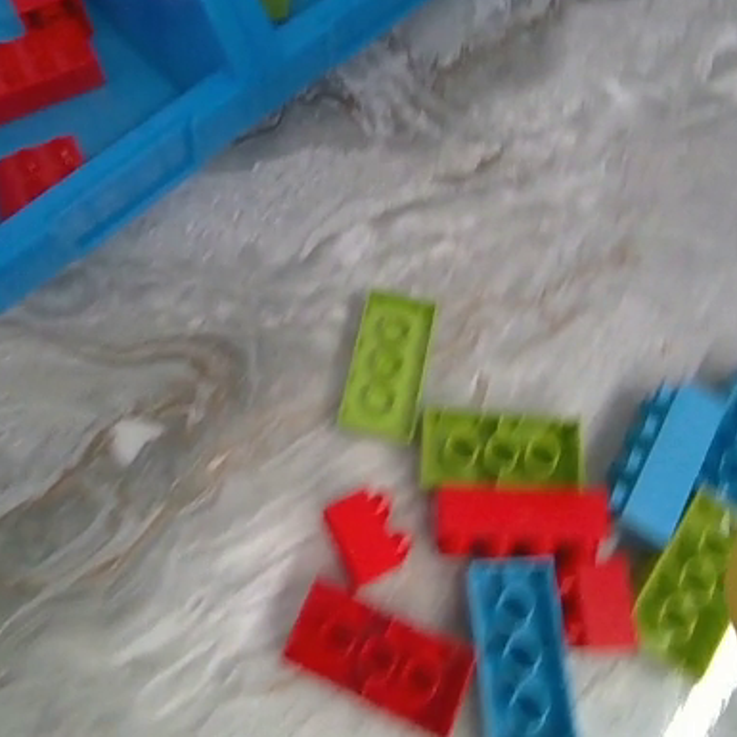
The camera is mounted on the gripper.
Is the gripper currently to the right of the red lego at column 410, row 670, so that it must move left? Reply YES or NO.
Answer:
NO
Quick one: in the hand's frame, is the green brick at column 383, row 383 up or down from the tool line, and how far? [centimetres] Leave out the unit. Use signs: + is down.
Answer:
10.5
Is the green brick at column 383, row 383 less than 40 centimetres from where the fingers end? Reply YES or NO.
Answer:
YES
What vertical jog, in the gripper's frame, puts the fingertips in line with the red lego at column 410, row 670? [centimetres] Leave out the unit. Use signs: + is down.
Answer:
16.8
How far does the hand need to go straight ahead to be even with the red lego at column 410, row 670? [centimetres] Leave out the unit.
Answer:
11.1
